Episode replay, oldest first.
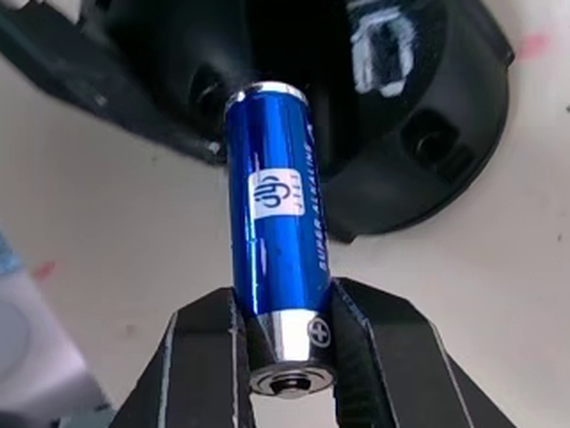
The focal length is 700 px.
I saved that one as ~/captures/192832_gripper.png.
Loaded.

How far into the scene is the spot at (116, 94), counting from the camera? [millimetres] Around 149 mm.
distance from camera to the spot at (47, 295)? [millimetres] Around 181 mm.
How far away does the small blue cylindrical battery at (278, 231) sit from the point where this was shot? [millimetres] Around 103 mm.
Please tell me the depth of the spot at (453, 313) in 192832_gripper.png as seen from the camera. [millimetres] Around 139 mm.
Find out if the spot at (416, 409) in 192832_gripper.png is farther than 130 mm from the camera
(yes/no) No.
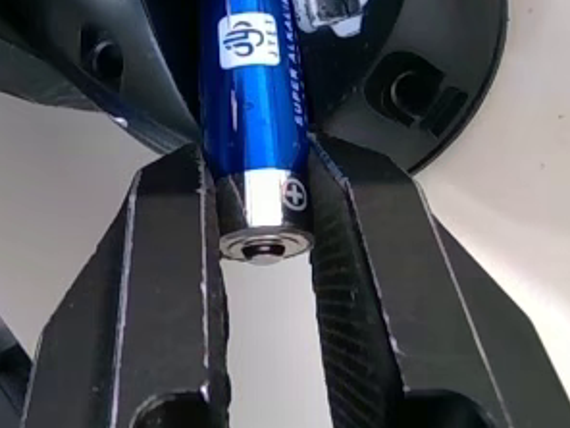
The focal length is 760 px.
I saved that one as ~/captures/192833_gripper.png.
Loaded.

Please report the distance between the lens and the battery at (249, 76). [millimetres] Around 101 mm.
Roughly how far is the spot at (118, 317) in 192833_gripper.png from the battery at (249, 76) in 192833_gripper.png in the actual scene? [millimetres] Around 46 mm.
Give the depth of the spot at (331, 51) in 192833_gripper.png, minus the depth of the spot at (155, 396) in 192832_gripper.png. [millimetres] 38 mm.
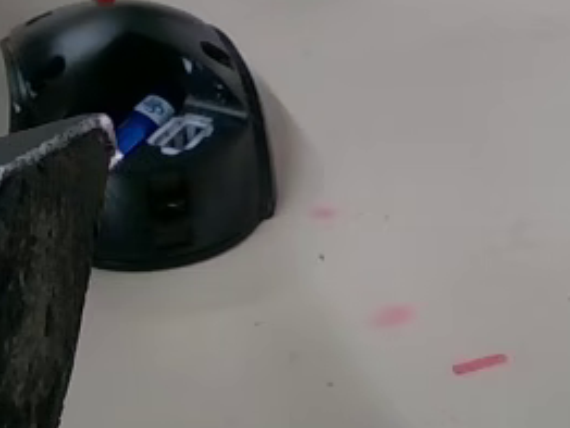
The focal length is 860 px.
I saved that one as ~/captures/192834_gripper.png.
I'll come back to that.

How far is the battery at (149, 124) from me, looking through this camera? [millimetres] Around 194 mm.
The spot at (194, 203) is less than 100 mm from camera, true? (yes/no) No.
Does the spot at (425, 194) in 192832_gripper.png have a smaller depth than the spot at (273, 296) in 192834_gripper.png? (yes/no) Yes.
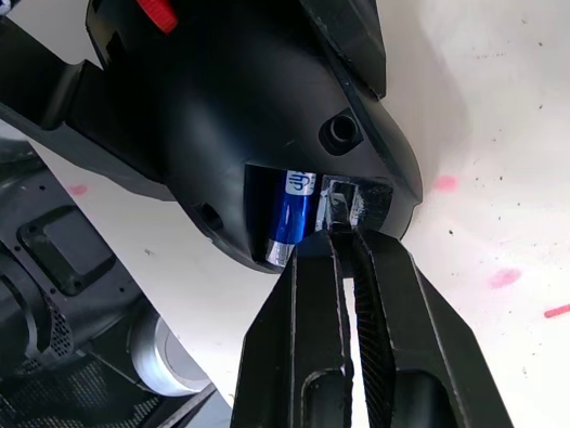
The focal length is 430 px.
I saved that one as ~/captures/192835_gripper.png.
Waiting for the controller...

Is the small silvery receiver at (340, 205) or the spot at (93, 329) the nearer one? The small silvery receiver at (340, 205).
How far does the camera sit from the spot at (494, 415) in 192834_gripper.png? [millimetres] Around 150 mm.
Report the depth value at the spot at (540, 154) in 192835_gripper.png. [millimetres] Around 112 mm.
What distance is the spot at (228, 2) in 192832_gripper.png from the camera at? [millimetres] Around 143 mm.
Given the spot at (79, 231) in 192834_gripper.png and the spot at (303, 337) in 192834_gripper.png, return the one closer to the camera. The spot at (79, 231) in 192834_gripper.png.
